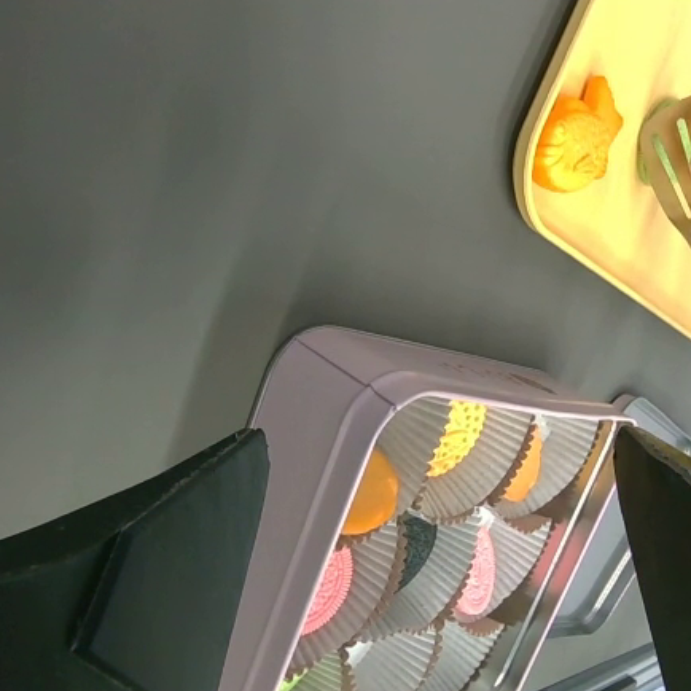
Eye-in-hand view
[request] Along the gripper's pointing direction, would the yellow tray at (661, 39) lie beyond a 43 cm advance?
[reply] No
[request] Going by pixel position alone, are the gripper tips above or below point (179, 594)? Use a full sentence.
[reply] In the camera image, the gripper tips are above point (179, 594).
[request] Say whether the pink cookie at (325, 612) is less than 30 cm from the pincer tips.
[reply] Yes
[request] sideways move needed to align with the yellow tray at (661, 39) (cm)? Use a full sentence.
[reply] For the fingers to line up with the yellow tray at (661, 39), the hand should shift 10.4 cm right.
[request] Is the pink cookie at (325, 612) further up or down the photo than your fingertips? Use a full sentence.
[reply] In the photo, the pink cookie at (325, 612) appears further down.
